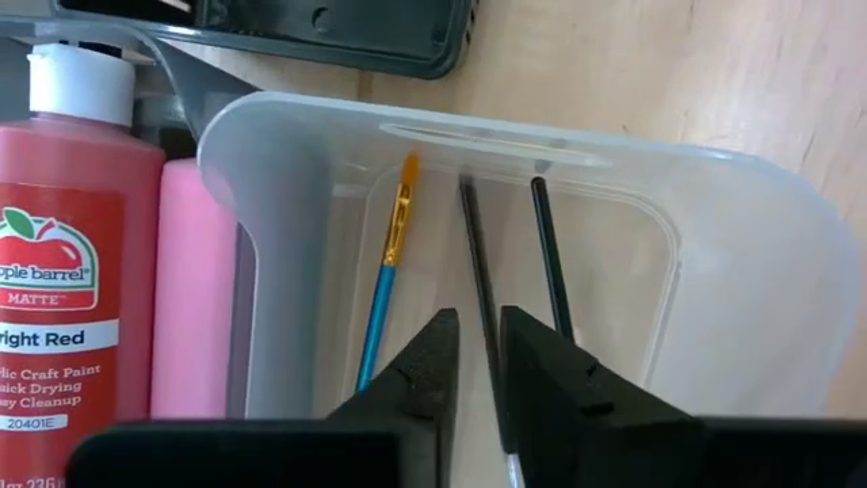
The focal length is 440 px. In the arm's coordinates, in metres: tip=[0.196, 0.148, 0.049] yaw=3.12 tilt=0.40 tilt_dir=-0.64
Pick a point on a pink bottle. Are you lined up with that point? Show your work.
Pink bottle: pixel (197, 298)
Where the gripper would land: (516, 279)
Error right in the image ≈ -0.098 m
Error up in the image ≈ -0.003 m
Image right, in the arm's axes = (cos(yaw), sin(yaw)) = (cos(3.12), sin(3.12)) = (-1.000, 0.022)
Image up, in the arm's axes = (-sin(yaw), cos(yaw)) = (-0.022, -1.000)
Move = error right × image right + error up × image up = -0.098 × (-1.000, 0.022) + (-0.003) × (-0.022, -1.000) = (0.098, 0.001) m
New position = tip + move = (0.196, 0.148) + (0.098, 0.001) = (0.294, 0.149) m
Distance to move = √(0.098² + 0.001²) = 0.098 m
Lined up (within 0.02 m)? 0.098 ≥ 0.02, so no
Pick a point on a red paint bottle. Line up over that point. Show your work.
Red paint bottle: pixel (61, 273)
Where the gripper would land: (516, 279)
Error right in the image ≈ -0.126 m
Error up in the image ≈ 0.008 m
Image right, in the arm's axes = (cos(yaw), sin(yaw)) = (cos(3.12), sin(3.12)) = (-1.000, 0.022)
Image up, in the arm's axes = (-sin(yaw), cos(yaw)) = (-0.022, -1.000)
Move = error right × image right + error up × image up = -0.126 × (-1.000, 0.022) + 0.008 × (-0.022, -1.000) = (0.126, -0.011) m
New position = tip + move = (0.196, 0.148) + (0.126, -0.011) = (0.322, 0.137) m
Distance to move = √(0.126² + (-0.011)²) = 0.126 m
Lined up before the move (within 0.02 m)? 0.126 ≥ 0.02, so no
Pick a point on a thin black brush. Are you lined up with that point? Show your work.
Thin black brush: pixel (476, 248)
Where the gripper would land: (516, 279)
Error right in the image ≈ -0.015 m
Error up in the image ≈ 0.011 m
Image right, in the arm's axes = (cos(yaw), sin(yaw)) = (cos(3.12), sin(3.12)) = (-1.000, 0.022)
Image up, in the arm's axes = (-sin(yaw), cos(yaw)) = (-0.022, -1.000)
Move = error right × image right + error up × image up = -0.015 × (-1.000, 0.022) + 0.011 × (-0.022, -1.000) = (0.015, -0.011) m
New position = tip + move = (0.196, 0.148) + (0.015, -0.011) = (0.211, 0.137) m
Distance to move = √(0.015² + (-0.011)²) = 0.019 m
Lined up (within 0.02 m)? 0.019 < 0.02, so yes
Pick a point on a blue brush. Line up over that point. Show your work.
Blue brush: pixel (386, 290)
Where the gripper would land: (516, 279)
Error right in the image ≈ -0.052 m
Error up in the image ≈ -0.007 m
Image right, in the arm's axes = (cos(yaw), sin(yaw)) = (cos(3.12), sin(3.12)) = (-1.000, 0.022)
Image up, in the arm's axes = (-sin(yaw), cos(yaw)) = (-0.022, -1.000)
Move = error right × image right + error up × image up = -0.052 × (-1.000, 0.022) + (-0.007) × (-0.022, -1.000) = (0.052, 0.006) m
New position = tip + move = (0.196, 0.148) + (0.052, 0.006) = (0.248, 0.154) m
Distance to move = √(0.052² + 0.006²) = 0.052 m
Lined up before the move (within 0.02 m)? 0.052 ≥ 0.02, so no
